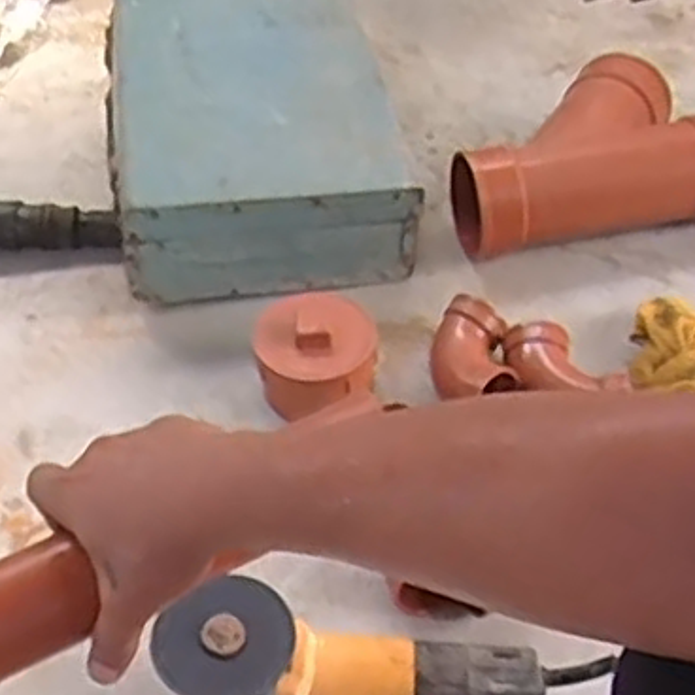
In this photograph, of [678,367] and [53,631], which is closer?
[53,631]

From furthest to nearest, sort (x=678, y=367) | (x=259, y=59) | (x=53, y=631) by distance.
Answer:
(x=259, y=59) → (x=678, y=367) → (x=53, y=631)

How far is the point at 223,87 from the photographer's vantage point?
1141 millimetres

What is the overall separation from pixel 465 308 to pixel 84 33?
0.772 metres

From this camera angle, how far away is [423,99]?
129.3cm

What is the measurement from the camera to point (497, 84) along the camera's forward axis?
1.325m

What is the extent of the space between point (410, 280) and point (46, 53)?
26.17 inches

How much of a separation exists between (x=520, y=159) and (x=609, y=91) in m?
0.132

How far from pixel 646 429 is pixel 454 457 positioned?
7.4cm

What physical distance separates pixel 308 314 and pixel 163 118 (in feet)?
0.916

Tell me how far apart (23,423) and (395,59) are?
0.688 metres

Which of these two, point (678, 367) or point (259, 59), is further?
point (259, 59)

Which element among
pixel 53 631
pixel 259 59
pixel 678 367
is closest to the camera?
pixel 53 631

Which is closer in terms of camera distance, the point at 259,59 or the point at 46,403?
the point at 46,403

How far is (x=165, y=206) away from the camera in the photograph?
99.1 centimetres

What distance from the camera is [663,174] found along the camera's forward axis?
106.1cm

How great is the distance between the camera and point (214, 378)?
103.1 cm

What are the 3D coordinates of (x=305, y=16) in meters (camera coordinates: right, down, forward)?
(-0.051, -0.386, 1.243)

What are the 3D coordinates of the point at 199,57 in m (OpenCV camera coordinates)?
(-0.166, -0.323, 1.187)

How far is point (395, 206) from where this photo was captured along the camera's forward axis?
102.5 cm

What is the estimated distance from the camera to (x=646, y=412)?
35.7 centimetres

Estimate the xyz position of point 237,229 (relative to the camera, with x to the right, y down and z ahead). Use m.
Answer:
(-0.107, -0.113, 1.021)

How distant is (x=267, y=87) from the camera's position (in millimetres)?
1135
